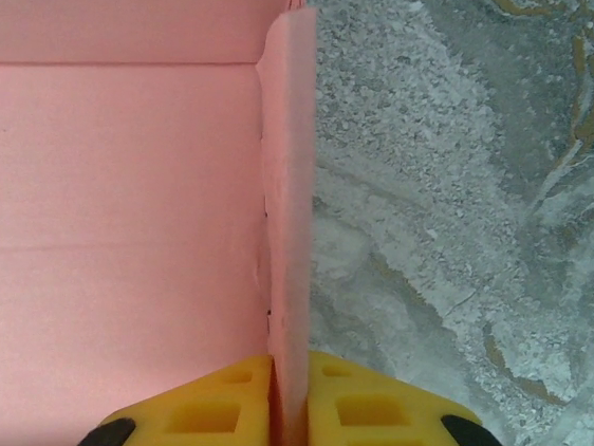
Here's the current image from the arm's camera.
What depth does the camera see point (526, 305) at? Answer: roughly 12.2 centimeters
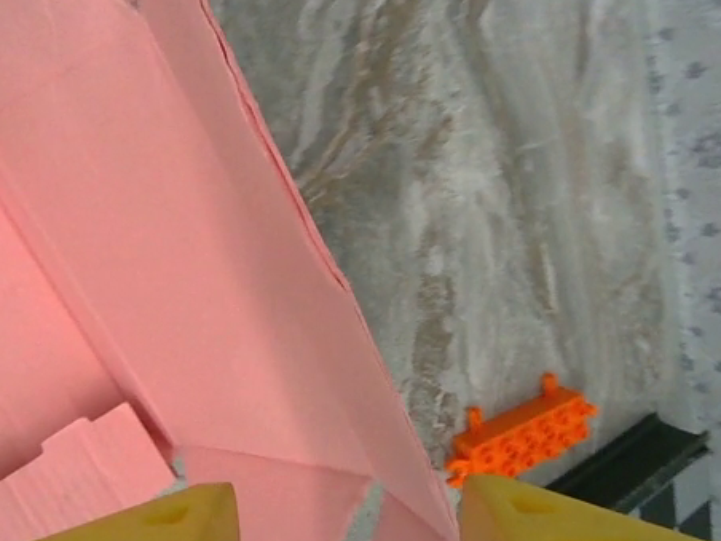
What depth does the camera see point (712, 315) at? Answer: roughly 48.8 centimeters
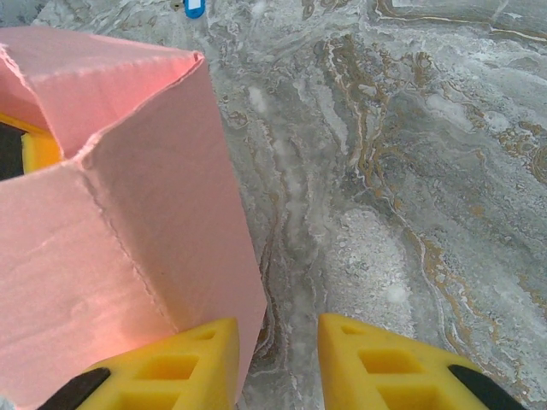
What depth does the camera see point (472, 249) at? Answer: roughly 20.7 centimeters
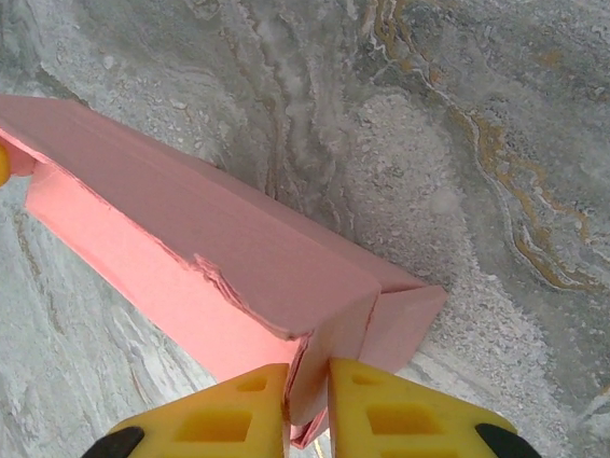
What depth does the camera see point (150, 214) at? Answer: roughly 10.9 centimeters
